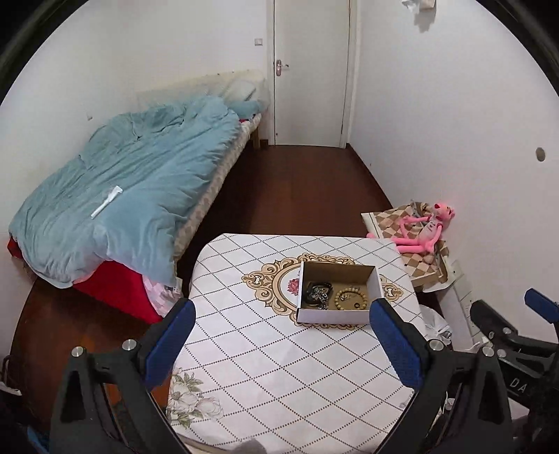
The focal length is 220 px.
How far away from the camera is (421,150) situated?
0.958 m

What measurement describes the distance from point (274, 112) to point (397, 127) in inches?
56.46

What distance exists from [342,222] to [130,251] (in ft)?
4.109

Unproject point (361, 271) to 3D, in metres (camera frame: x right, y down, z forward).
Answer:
(0.192, 0.081, 0.481)

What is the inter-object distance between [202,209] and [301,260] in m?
0.447

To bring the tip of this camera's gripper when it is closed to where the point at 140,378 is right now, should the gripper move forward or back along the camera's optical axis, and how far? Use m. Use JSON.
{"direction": "back", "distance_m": 0.082}

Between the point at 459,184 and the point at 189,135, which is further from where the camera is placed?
the point at 189,135

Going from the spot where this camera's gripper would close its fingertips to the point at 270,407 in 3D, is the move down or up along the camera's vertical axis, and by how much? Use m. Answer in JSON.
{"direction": "down", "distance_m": 0.282}

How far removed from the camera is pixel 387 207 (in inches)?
57.26

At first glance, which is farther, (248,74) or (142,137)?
(248,74)

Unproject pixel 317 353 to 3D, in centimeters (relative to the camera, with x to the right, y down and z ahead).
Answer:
(7.4, 23.9, 39.0)

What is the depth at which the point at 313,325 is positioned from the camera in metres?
0.438

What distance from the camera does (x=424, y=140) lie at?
0.911 meters

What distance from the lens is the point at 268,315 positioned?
0.455 meters

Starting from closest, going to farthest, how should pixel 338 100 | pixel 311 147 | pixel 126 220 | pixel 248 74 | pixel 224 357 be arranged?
pixel 224 357
pixel 126 220
pixel 248 74
pixel 338 100
pixel 311 147

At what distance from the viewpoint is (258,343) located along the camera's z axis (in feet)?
1.336

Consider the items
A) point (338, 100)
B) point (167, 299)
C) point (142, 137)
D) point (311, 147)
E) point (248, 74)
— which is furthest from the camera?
point (311, 147)

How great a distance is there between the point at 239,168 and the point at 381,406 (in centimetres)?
202.9

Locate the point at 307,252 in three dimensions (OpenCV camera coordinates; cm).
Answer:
(7.3, 4.2, 59.5)

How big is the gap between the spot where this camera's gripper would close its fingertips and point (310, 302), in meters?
0.363

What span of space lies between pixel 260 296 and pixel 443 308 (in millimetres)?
900

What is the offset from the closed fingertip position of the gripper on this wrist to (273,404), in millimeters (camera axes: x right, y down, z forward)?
(-13, 277, 181)

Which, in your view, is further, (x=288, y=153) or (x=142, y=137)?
(x=288, y=153)

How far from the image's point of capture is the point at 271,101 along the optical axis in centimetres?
203.4

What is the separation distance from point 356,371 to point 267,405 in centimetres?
18.8

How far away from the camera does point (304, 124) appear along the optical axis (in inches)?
87.83

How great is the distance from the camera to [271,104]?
205.9 centimetres
